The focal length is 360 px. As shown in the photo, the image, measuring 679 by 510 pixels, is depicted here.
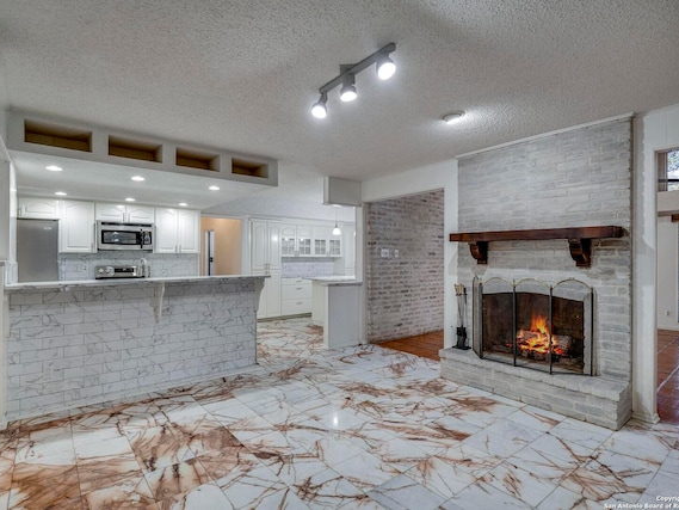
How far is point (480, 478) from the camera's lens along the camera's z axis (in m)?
2.24

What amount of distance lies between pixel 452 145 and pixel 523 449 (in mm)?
2800

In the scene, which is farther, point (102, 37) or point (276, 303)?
point (276, 303)

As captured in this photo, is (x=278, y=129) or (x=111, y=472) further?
(x=278, y=129)

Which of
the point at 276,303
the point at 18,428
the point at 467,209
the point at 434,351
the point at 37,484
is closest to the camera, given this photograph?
the point at 37,484

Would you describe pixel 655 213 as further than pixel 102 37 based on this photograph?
Yes

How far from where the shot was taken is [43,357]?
306 cm

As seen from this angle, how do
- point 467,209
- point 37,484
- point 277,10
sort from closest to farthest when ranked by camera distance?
1. point 277,10
2. point 37,484
3. point 467,209

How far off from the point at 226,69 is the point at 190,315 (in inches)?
104

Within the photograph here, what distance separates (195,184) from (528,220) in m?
3.62

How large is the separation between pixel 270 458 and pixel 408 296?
13.7 feet

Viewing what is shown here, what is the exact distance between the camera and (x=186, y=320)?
3.88 m

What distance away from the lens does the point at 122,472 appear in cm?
220

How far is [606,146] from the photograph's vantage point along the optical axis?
3.20 meters

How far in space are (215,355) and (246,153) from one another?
2307mm

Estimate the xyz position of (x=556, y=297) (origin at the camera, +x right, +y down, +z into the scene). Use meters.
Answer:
(2.02, 0.40, 3.49)

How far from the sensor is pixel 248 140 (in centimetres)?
358

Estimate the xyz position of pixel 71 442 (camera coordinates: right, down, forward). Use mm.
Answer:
(-1939, 1351, 2543)

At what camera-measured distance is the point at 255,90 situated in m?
2.51

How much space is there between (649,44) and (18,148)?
4.34m

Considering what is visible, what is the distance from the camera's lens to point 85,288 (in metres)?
3.19

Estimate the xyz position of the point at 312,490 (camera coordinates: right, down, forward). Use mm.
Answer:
(-161, 1351, 2085)

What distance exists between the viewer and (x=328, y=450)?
2.51m
